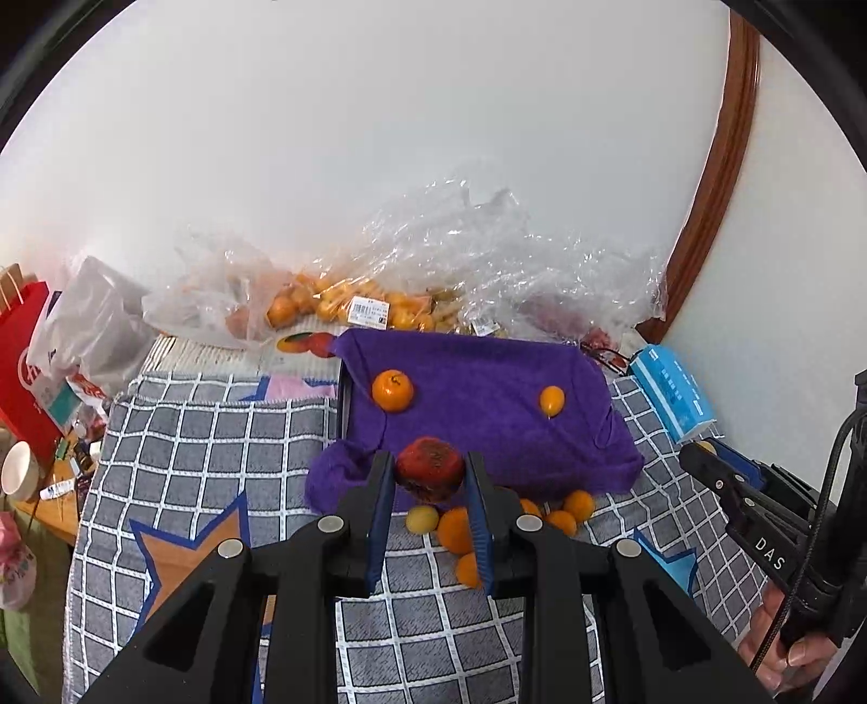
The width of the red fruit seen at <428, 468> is 2.4 centimeters.
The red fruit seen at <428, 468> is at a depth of 11.0 centimeters.
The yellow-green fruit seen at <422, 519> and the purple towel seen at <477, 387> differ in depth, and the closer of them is the yellow-green fruit.
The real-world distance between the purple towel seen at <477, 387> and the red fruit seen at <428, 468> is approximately 29.7 centimeters.
